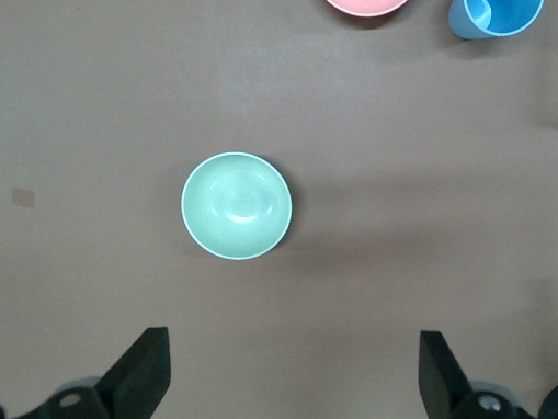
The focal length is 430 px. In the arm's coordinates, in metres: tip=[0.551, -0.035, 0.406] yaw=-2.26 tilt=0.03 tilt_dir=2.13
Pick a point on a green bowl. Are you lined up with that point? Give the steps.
Green bowl: at (237, 199)
Going straight down, the gripper lands at: (317, 185)
Error right in the image ≈ -0.107 m
Error up in the image ≈ -0.016 m
Image right, in the arm's axes = (cos(yaw), sin(yaw)) = (cos(-2.26), sin(-2.26)) = (-0.636, -0.772)
Image up, in the arm's axes = (-sin(yaw), cos(yaw)) = (0.772, -0.636)
Move = error right × image right + error up × image up = -0.107 × (-0.636, -0.772) + (-0.016) × (0.772, -0.636) = (0.056, 0.093) m
Goal = tip + move = (0.551, -0.035) + (0.056, 0.093) = (0.607, 0.058) m
Length of the move = √(0.056² + 0.093²) = 0.109 m
Lined up (within 0.02 m)? 0.109 ≥ 0.02, so no
